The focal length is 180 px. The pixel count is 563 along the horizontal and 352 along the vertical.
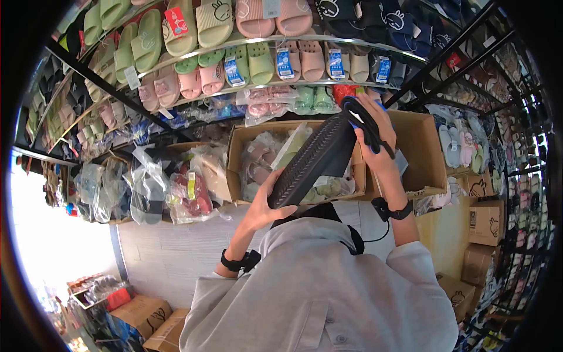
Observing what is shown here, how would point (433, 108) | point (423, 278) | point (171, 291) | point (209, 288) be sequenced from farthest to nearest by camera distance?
point (171, 291) > point (433, 108) > point (209, 288) > point (423, 278)

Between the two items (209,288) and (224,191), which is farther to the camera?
(224,191)

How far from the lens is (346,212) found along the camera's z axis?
1.67 metres

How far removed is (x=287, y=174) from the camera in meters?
0.39

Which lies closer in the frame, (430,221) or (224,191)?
(224,191)

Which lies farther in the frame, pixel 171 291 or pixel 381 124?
pixel 171 291

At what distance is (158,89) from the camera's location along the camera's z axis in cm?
54.9

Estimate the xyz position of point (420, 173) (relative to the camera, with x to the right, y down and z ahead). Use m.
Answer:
(0.980, -0.052, 1.032)

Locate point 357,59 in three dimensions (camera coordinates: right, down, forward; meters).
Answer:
(0.304, -0.507, 0.584)

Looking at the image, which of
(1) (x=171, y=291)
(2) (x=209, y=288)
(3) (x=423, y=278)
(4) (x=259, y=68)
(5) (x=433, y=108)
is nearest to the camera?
(3) (x=423, y=278)

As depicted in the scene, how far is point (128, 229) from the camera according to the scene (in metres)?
1.48

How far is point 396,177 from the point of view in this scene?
0.32m

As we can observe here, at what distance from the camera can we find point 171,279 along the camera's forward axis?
143.7 cm

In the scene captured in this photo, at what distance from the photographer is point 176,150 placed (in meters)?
1.04

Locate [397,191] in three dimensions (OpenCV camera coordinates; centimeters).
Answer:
(23.9, 2.3, 33.0)

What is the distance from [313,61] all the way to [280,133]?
0.50 meters

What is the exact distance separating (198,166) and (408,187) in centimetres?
150.8

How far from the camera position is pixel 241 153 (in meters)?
1.10

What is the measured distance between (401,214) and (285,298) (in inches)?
12.11

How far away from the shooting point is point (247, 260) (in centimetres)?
42.2

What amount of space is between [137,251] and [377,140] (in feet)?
8.08

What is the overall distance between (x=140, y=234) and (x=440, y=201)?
9.498 ft

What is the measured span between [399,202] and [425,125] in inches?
38.76
